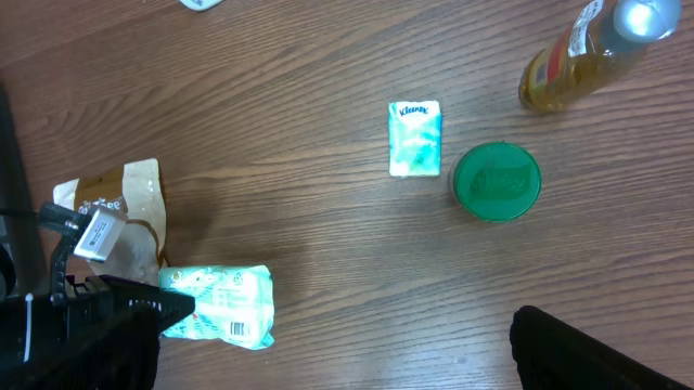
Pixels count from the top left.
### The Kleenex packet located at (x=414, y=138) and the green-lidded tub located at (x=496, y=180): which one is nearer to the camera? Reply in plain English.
Between the Kleenex packet located at (x=414, y=138) and the green-lidded tub located at (x=496, y=180), the one more in the foreground is the green-lidded tub.

